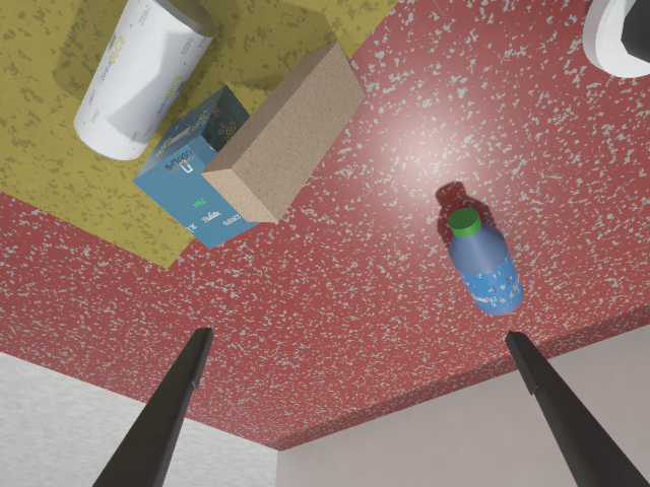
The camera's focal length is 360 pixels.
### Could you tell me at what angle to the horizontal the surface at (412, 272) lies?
0°

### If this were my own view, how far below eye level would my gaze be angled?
48°

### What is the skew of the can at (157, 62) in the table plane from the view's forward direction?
44°

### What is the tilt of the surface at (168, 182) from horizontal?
0°

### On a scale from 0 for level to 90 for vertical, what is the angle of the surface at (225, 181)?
35°

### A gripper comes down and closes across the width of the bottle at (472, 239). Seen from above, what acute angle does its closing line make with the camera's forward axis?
58°

